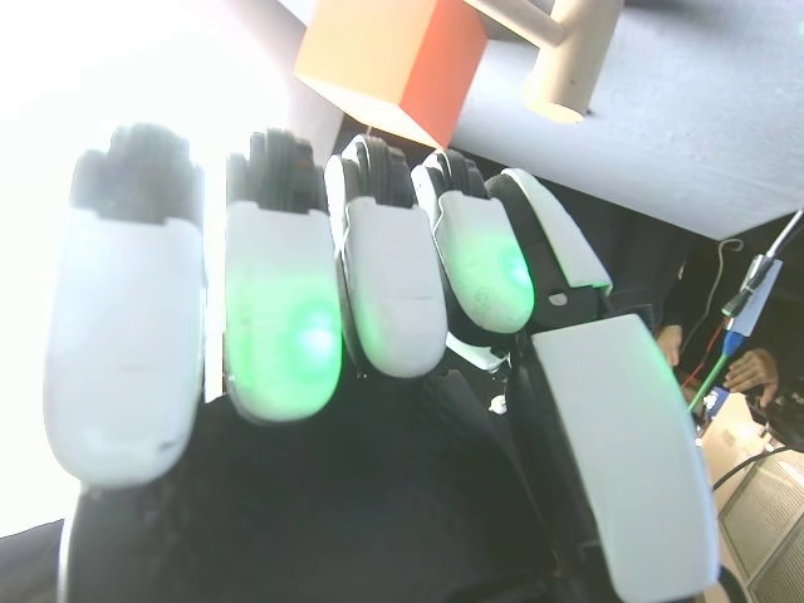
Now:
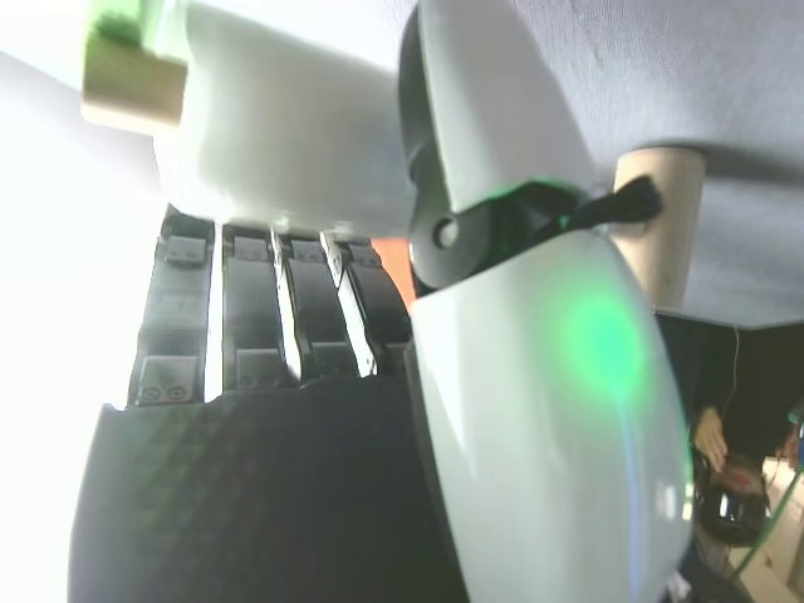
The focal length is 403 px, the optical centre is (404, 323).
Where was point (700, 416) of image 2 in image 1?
[662, 332]
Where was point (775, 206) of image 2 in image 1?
[692, 54]
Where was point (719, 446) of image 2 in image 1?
[671, 360]
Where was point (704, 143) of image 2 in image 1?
out of view
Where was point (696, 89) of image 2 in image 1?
out of view
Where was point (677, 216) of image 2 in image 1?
[592, 31]
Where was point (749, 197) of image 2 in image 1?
[671, 41]
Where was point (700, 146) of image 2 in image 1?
out of view
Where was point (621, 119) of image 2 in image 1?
out of view
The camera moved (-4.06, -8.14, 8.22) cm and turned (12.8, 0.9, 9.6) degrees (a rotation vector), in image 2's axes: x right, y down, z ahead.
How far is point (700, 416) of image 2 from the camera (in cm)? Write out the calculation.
Match in image 1: (662, 332)
Lens distortion: too large to triangulate
Depth ≈ 92.5 cm
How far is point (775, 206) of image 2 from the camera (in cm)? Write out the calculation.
Match in image 1: (692, 54)
Lens distortion: too large to triangulate
Depth ≈ 19.8 cm
